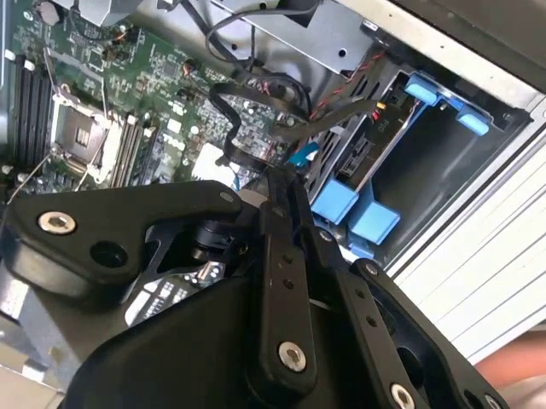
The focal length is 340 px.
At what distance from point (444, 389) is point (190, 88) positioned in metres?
0.329

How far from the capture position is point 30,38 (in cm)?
34.7

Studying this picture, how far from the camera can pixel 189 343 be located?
66mm

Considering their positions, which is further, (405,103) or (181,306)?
(405,103)

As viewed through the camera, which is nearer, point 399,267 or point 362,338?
point 362,338

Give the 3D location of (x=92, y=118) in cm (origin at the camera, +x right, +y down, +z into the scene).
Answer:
(-20.1, -9.5, 37.6)

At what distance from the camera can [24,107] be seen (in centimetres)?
38.1

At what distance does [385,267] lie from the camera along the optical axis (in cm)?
23.1

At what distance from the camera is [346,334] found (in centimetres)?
8.2

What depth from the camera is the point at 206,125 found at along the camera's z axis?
35.6cm

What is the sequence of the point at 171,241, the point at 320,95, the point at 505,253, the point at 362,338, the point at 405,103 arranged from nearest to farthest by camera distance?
the point at 362,338 → the point at 171,241 → the point at 405,103 → the point at 320,95 → the point at 505,253

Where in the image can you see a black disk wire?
[232, 118]

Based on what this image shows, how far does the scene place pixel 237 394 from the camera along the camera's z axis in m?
0.062

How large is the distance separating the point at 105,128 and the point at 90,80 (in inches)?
2.02

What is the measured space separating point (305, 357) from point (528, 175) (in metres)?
0.369

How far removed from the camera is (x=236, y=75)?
1.080ft

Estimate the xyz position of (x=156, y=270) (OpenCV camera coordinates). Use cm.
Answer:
(-3.4, 2.0, 9.8)

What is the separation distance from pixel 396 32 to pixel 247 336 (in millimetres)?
149
